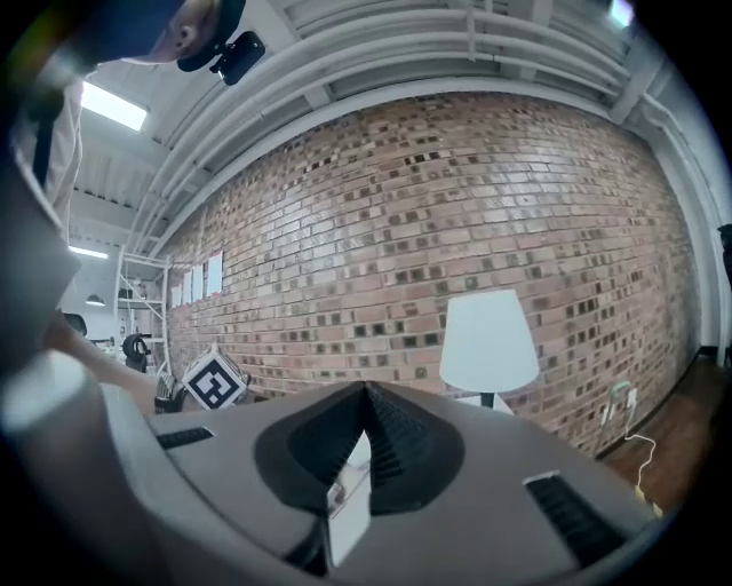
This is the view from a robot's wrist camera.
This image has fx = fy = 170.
Looking through the camera, point [494, 155] is about 21.3 inches away.
Along the camera's viewing axis, point [347, 148] is 29.4 inches out.
The distance from the camera to point [411, 152] is 25.7 inches.
Seen from the camera, point [308, 319] lies at a depth of 28.3 inches.
Between point [347, 148] and point [389, 331], the distance is 36.5 inches.
The distance from the camera to point [347, 321] is 26.4 inches.
